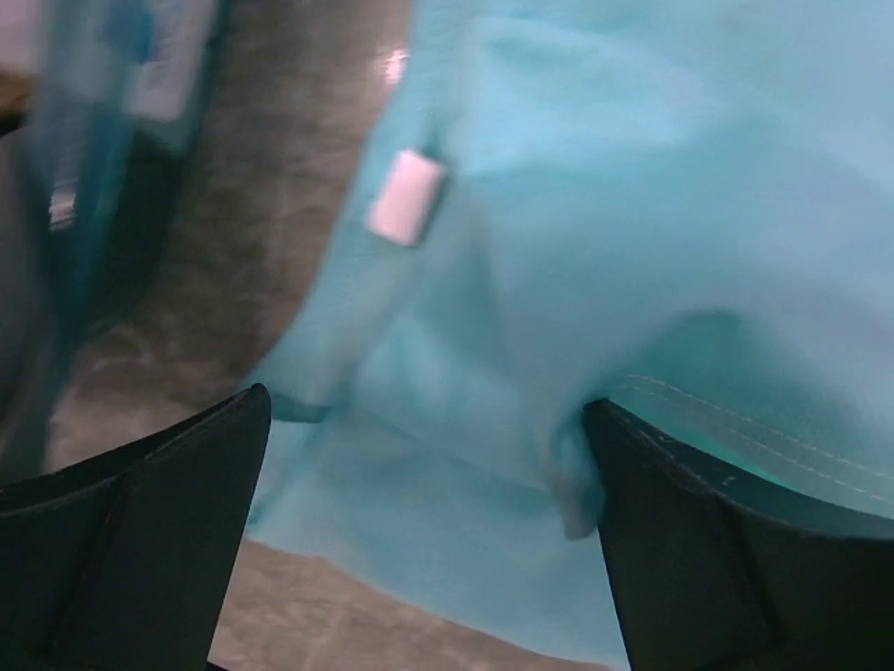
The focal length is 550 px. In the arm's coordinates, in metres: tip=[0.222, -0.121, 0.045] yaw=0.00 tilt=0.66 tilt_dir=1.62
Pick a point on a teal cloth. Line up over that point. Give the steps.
Teal cloth: at (660, 236)
Where the gripper would land: (431, 371)
Offset right in the picture ~ 0.063 m
Offset up in the picture ~ 0.045 m
Picture right, in the arm's axes = (cos(yaw), sin(yaw)) = (cos(0.00), sin(0.00)) = (1.000, 0.000)
Picture up, in the arm's axes = (-sin(yaw), cos(yaw)) = (0.000, 1.000)
Move = offset right * picture right + offset up * picture up = 0.063 * (1.000, 0.000) + 0.045 * (0.000, 1.000) = (0.063, 0.045) m
Target = tip + move = (0.222, -0.121) + (0.063, 0.045) = (0.285, -0.076) m
Length of the move = sqrt(0.063**2 + 0.045**2) = 0.077 m
Lined up to begin with (within 0.02 m)? 0.077 >= 0.02, so no
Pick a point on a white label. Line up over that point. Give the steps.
White label: at (182, 21)
Where the gripper would land: (431, 371)
Offset right in the picture ~ -0.059 m
Offset up in the picture ~ 0.096 m
Picture right, in the arm's axes = (cos(yaw), sin(yaw)) = (cos(0.00), sin(0.00)) = (1.000, 0.000)
Picture up, in the arm's axes = (-sin(yaw), cos(yaw)) = (0.000, 1.000)
Move = offset right * picture right + offset up * picture up = -0.059 * (1.000, 0.000) + 0.096 * (0.000, 1.000) = (-0.059, 0.096) m
Target = tip + move = (0.222, -0.121) + (-0.059, 0.096) = (0.163, -0.025) m
Length of the move = sqrt((-0.059)**2 + 0.096**2) = 0.113 m
Lined up to begin with (within 0.02 m)? 0.113 >= 0.02, so no
